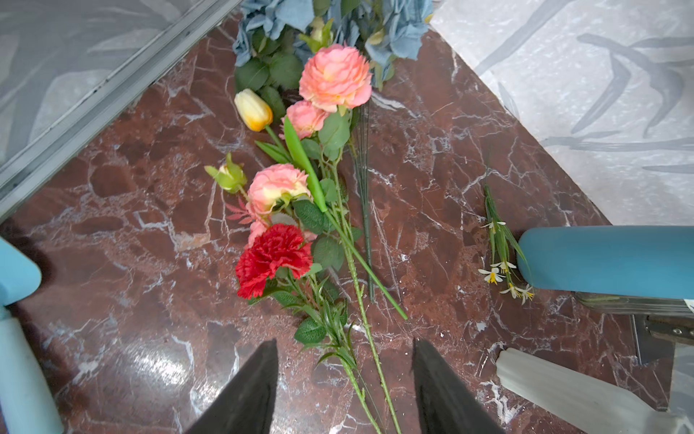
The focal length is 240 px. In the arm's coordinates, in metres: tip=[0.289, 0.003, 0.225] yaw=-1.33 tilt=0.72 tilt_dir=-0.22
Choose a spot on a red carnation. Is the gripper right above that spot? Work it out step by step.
Red carnation: at (274, 258)
Where the gripper would land: (286, 294)
Offset right in the picture ≈ -0.018 m
Offset up in the picture ≈ 0.034 m
Picture right, in the arm's axes = (cos(yaw), sin(yaw)) = (cos(-1.33), sin(-1.33)) = (0.238, -0.971)
Picture up, in the arm's axes = (-sin(yaw), cos(yaw)) = (0.971, 0.238)
Move = offset right × picture right + offset up × picture up = -0.018 × (0.238, -0.971) + 0.034 × (0.971, 0.238) = (0.029, 0.026) m
Target = tip + move = (0.289, 0.003) + (0.029, 0.026) = (0.318, 0.029) m
Distance to move = √(0.029² + 0.026²) = 0.039 m
Lined up (within 0.02 m)? 0.039 ≥ 0.02, so no
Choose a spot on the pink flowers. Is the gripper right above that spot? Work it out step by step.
Pink flowers: at (336, 77)
Where the gripper would land: (286, 294)
Offset right in the picture ≈ 0.031 m
Offset up in the picture ≈ 0.195 m
Picture right, in the arm's axes = (cos(yaw), sin(yaw)) = (cos(-1.33), sin(-1.33)) = (0.238, -0.971)
Picture up, in the arm's axes = (-sin(yaw), cos(yaw)) = (0.971, 0.238)
Move = offset right × picture right + offset up × picture up = 0.031 × (0.238, -0.971) + 0.195 × (0.971, 0.238) = (0.197, 0.016) m
Target = tip + move = (0.289, 0.003) + (0.197, 0.016) = (0.486, 0.019) m
Distance to move = √(0.197² + 0.016²) = 0.198 m
Lined up (within 0.02 m)? 0.198 ≥ 0.02, so no
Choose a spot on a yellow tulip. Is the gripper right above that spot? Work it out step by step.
Yellow tulip: at (253, 108)
Where the gripper would land: (286, 294)
Offset right in the picture ≈ -0.042 m
Offset up in the picture ≈ 0.193 m
Picture right, in the arm's axes = (cos(yaw), sin(yaw)) = (cos(-1.33), sin(-1.33)) = (0.238, -0.971)
Picture up, in the arm's axes = (-sin(yaw), cos(yaw)) = (0.971, 0.238)
Move = offset right × picture right + offset up × picture up = -0.042 × (0.238, -0.971) + 0.193 × (0.971, 0.238) = (0.177, 0.087) m
Target = tip + move = (0.289, 0.003) + (0.177, 0.087) = (0.466, 0.090) m
Distance to move = √(0.177² + 0.087²) = 0.197 m
Lined up (within 0.02 m)? 0.197 ≥ 0.02, so no
